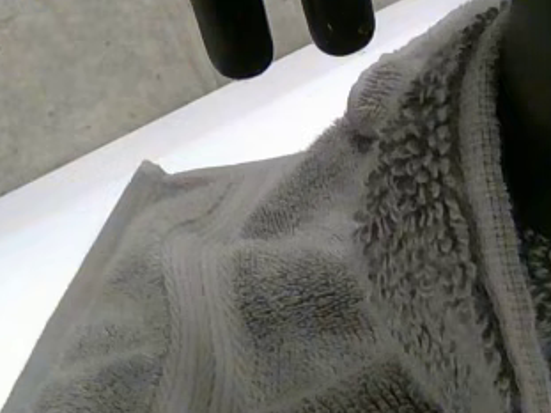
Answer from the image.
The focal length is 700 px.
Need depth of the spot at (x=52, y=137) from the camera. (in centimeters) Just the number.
67.1
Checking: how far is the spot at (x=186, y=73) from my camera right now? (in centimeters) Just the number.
70.5
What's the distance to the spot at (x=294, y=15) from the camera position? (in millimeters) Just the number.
734
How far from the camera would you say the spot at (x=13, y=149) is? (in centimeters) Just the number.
66.1
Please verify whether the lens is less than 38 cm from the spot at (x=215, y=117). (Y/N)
N
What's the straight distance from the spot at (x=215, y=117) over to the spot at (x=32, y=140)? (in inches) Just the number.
7.0
